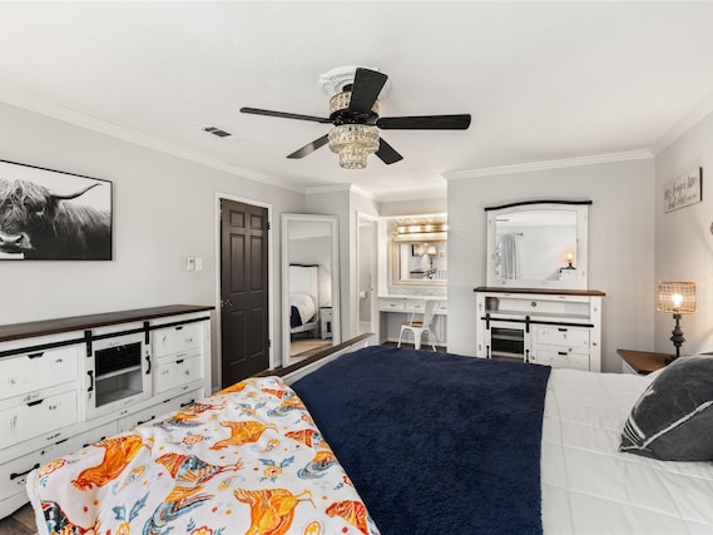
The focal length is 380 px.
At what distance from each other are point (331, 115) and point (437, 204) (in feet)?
12.7

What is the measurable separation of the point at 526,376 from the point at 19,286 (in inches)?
124

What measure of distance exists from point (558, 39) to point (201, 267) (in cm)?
330

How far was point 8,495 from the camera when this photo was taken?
6.42 feet

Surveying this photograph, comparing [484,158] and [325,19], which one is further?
[484,158]

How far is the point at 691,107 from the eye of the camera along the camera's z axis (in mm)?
2737

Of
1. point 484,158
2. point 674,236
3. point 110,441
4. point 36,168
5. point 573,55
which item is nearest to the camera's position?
point 110,441

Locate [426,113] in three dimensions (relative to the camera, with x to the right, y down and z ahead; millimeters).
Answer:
(485, -1075, 2644)

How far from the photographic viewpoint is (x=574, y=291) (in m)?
3.87

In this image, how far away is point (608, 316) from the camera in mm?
3975

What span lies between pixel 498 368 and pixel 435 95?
5.67 ft

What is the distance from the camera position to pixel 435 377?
6.71 feet

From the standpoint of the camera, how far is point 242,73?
2085 mm

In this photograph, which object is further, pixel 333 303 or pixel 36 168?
pixel 333 303

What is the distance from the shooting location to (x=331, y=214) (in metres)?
5.19

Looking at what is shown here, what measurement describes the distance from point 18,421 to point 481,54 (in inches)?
124

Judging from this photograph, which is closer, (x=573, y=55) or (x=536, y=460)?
(x=536, y=460)

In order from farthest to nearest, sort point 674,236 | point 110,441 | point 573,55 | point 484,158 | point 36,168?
point 484,158 → point 674,236 → point 36,168 → point 573,55 → point 110,441

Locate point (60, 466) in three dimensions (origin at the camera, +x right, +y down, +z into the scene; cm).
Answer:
(-72, 48, 88)

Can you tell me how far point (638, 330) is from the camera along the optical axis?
3870mm

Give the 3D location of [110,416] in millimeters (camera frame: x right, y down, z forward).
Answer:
(-1636, 991, 2441)

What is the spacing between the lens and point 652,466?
1220mm

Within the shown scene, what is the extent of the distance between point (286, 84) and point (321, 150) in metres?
1.33
